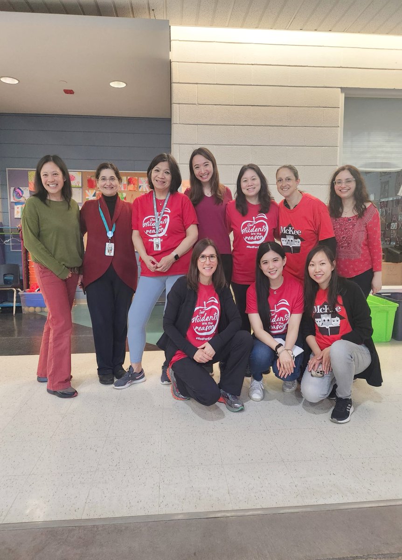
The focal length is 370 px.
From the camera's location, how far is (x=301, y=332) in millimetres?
2316

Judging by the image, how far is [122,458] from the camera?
173 cm

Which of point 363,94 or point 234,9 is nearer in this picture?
point 234,9

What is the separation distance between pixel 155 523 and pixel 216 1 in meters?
3.74

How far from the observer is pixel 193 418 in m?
2.10

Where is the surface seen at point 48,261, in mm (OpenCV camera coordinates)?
(-943, -114, 2264)

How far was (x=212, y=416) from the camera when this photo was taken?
212cm

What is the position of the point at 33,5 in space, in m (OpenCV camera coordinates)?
(-1.42, -2.32, 3.10)

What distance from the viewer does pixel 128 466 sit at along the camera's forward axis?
5.47 ft

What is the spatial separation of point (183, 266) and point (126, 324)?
24.4 inches

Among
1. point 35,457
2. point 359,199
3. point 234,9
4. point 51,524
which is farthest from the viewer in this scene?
point 234,9

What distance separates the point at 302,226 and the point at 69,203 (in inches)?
60.3

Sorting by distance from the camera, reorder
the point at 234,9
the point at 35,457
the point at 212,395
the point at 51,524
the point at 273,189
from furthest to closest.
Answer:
1. the point at 273,189
2. the point at 234,9
3. the point at 212,395
4. the point at 35,457
5. the point at 51,524

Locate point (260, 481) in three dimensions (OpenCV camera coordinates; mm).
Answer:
(254, 860, 1563)

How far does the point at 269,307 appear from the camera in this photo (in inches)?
89.8

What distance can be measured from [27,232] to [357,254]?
2121mm

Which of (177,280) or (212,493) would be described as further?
(177,280)

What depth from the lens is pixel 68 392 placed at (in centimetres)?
236

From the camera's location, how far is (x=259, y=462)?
1698mm

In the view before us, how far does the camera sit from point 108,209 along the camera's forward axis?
8.11ft

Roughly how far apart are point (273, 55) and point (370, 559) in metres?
4.12

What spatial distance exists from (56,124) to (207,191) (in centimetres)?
434

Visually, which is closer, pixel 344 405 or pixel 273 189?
pixel 344 405
